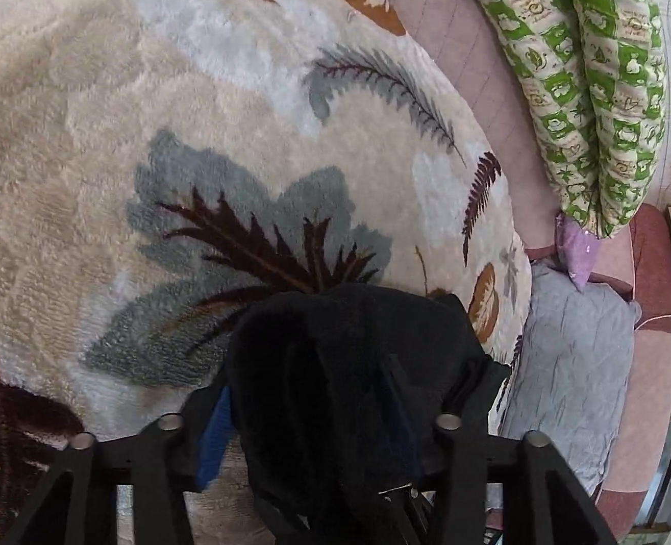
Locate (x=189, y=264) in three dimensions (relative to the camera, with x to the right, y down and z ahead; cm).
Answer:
(-5.3, -0.3, 10.5)

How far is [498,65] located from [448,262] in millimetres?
257

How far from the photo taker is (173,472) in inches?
2.24

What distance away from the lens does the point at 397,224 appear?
21.2cm

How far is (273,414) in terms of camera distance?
0.102 metres

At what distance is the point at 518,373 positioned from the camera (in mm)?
594

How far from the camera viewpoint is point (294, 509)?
0.094 m

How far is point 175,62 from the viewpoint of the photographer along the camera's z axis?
0.305ft

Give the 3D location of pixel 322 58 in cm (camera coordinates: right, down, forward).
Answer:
(-0.5, -12.8, 15.7)

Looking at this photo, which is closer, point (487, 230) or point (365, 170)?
point (365, 170)

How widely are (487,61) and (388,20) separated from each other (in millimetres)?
143

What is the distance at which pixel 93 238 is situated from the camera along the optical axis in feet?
0.253

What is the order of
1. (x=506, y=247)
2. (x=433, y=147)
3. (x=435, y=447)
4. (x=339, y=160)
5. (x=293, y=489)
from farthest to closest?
(x=506, y=247) > (x=433, y=147) > (x=339, y=160) > (x=293, y=489) > (x=435, y=447)

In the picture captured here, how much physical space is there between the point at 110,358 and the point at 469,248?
338mm

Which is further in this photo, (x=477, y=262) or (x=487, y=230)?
(x=487, y=230)

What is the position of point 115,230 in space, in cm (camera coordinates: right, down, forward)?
(-7.1, -1.4, 8.3)

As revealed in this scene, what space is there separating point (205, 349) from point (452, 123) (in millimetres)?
346

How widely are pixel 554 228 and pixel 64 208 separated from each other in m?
0.728

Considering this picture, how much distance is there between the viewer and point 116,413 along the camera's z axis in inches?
3.09

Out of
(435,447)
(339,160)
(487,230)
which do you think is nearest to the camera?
(435,447)

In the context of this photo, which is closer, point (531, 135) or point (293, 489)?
point (293, 489)

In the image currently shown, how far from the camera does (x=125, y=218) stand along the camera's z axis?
85 millimetres

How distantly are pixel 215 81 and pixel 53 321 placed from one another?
0.111 metres
